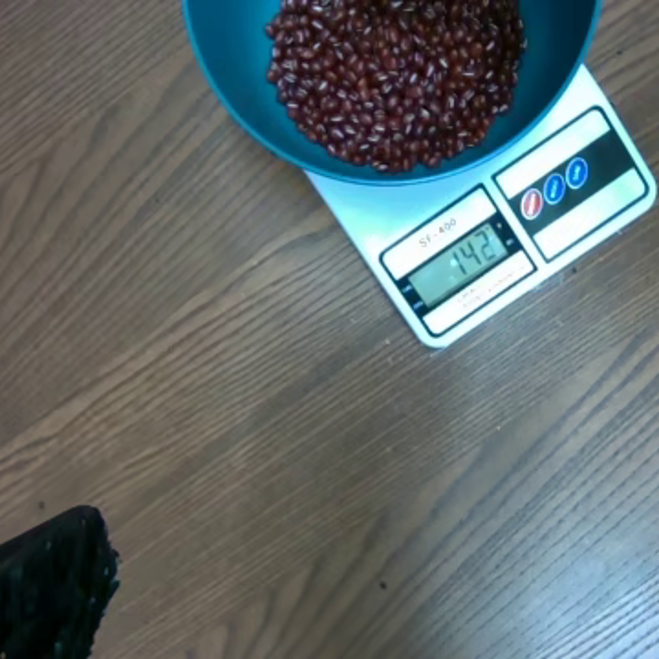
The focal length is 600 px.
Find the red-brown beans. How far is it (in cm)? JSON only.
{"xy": [392, 75], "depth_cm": 27.9}
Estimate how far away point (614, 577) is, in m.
0.34
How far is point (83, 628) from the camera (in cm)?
8.9
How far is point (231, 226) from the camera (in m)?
0.34
